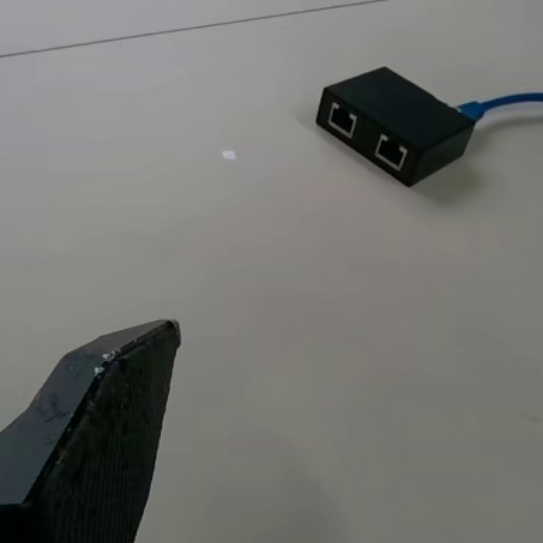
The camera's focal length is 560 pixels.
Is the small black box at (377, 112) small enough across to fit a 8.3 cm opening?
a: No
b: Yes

b

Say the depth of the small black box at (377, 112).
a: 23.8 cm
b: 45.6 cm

a

